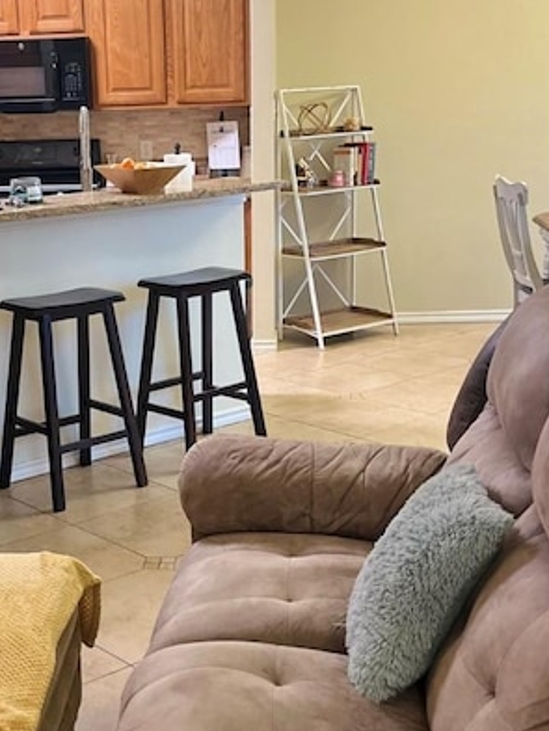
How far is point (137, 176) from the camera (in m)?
4.492
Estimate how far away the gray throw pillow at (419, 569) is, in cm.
184.9
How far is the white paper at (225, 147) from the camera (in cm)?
670.3
